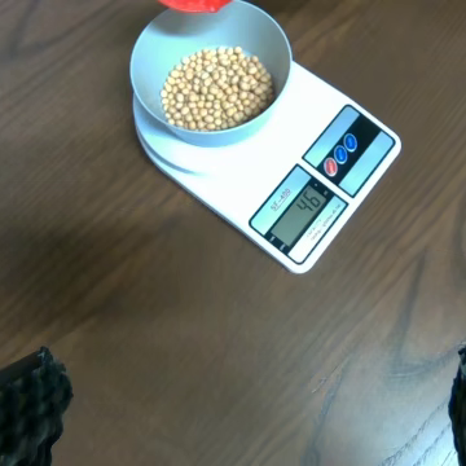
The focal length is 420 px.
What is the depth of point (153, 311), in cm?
34.2
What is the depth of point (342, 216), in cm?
34.6
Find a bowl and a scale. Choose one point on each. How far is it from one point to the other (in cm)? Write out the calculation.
Bowl: pixel (183, 33), depth ≈ 33.8 cm
Scale: pixel (286, 181), depth ≈ 34.8 cm
Offset in the image plane ≈ 14.6 cm
Depth offset = 34.8 − 33.8 = 1.0 cm
Total distance = √(offset in the image plane² + depth offset²) = √(14.6² + 1.0²) = 14.6 cm
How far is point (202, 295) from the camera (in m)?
0.344
